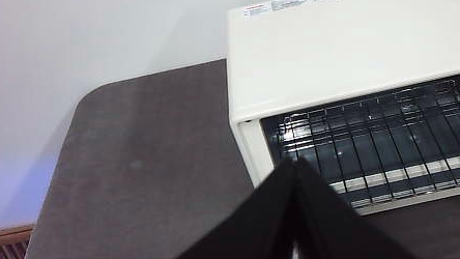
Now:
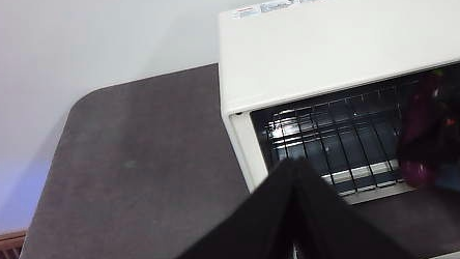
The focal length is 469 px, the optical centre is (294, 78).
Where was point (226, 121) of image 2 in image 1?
[234, 129]
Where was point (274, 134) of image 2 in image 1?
[284, 137]
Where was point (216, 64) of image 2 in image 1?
[224, 60]
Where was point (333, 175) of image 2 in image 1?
[345, 182]
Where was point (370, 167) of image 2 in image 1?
[385, 174]
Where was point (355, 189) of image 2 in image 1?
[370, 197]
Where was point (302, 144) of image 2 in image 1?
[313, 148]
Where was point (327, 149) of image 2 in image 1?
[340, 154]
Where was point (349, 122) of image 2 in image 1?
[364, 125]
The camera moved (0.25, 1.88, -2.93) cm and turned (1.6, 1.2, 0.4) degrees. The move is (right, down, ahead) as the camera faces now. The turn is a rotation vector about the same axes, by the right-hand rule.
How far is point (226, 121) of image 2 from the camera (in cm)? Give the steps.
In image 1: (234, 129)
Lens distortion: small
With the camera's turn undone = (234, 129) rotated by (-1.6, -1.2, -0.4) degrees = (224, 143)
Disparity in y = 143 − 121 = 22 px
Pixels from centre = 143 − 78 = 65 px
Depth = (focal length × move down − pixels from centre × move ahead) ÷ disparity = (469 × 1.88 − 65 × (-2.93)) ÷ 22 = (881.72 − (-190.45)) ÷ 22 = 1072.17 ÷ 22 = 48.7 cm
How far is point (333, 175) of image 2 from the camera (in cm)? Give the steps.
In image 1: (345, 182)
Lens distortion: small
With the camera's turn undone = (345, 182) rotated by (-1.6, -1.2, -0.4) degrees = (336, 195)
Disparity in y = 195 − 175 = 20 px
Pixels from centre = 195 − 78 = 117 px
Depth = (focal length × move down − pixels from centre × move ahead) ÷ disparity = (469 × 1.88 − 117 × (-2.93)) ÷ 20 = (881.72 − (-342.81)) ÷ 20 = 1224.53 ÷ 20 = 61.2 cm
